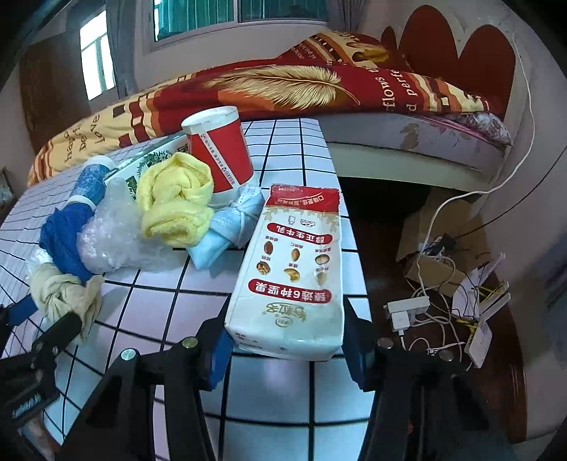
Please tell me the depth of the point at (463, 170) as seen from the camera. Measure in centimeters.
48.5 cm.
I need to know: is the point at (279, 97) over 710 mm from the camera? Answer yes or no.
No.
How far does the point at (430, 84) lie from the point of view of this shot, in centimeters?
35.3 cm.
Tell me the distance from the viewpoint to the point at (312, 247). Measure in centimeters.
11.9 cm.
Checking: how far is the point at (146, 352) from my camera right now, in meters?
0.106 m.
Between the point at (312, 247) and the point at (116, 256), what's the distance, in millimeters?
144 mm.
